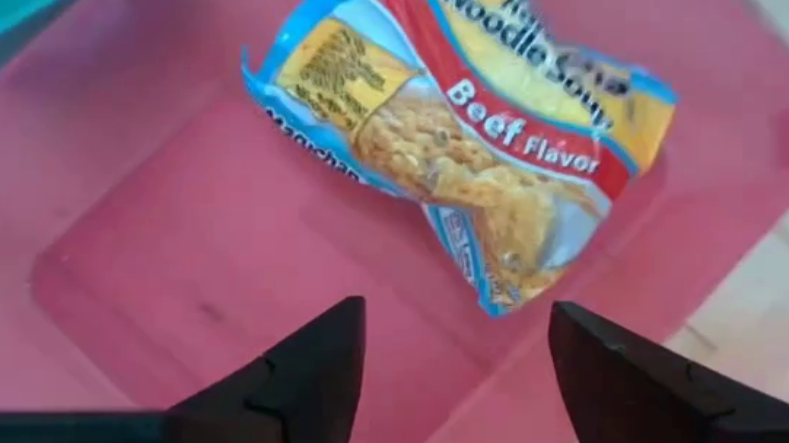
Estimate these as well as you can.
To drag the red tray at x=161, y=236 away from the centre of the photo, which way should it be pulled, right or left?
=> Left.
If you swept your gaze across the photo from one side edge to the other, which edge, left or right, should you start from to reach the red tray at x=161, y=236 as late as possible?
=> Right.
